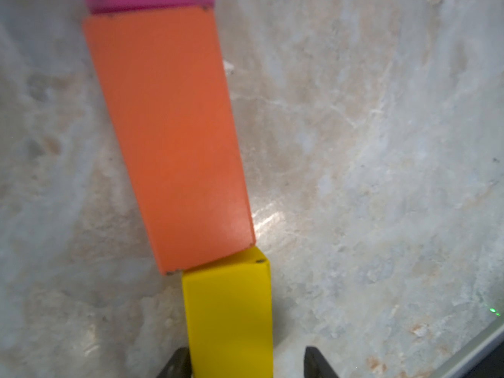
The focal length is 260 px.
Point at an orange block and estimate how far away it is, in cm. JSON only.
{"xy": [156, 50], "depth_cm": 6.1}
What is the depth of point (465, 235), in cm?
13.3
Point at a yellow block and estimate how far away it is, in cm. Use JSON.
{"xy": [227, 288], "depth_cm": 7.9}
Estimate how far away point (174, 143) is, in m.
0.07
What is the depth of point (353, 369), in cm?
12.9
